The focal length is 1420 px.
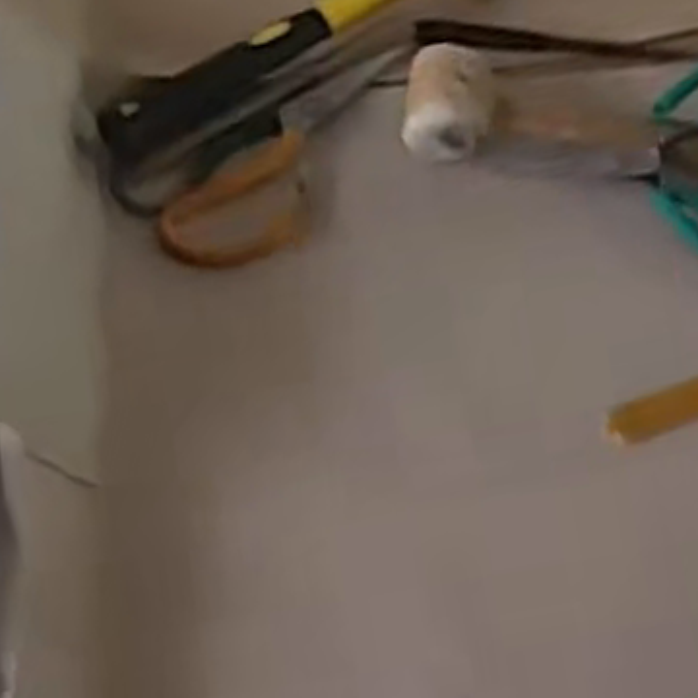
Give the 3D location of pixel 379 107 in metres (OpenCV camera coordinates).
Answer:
(0.016, -0.131, 0.789)

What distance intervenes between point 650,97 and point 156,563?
1.196 ft

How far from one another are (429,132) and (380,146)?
3.9 cm

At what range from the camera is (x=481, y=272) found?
75.0 cm

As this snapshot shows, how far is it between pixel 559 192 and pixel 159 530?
0.282 meters

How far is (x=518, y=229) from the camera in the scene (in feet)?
2.480

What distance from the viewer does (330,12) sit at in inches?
31.45

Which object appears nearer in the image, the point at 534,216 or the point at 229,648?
the point at 229,648

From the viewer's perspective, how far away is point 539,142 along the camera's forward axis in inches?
30.31

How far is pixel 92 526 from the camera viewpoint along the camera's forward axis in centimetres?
63.7

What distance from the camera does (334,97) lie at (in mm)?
789

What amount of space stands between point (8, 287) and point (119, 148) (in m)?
0.133

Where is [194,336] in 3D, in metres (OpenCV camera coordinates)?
(-0.078, -0.006, 0.719)

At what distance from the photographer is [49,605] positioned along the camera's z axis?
60.6 centimetres

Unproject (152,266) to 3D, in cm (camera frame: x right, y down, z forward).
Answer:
(-10.1, -4.2, 73.5)

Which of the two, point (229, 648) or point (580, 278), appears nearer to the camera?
point (229, 648)

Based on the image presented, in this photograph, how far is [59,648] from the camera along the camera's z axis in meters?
0.598

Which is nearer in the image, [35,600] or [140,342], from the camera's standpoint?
[35,600]

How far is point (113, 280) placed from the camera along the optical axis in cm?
72.1

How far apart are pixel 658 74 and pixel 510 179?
0.099 meters

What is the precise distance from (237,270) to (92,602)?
206mm
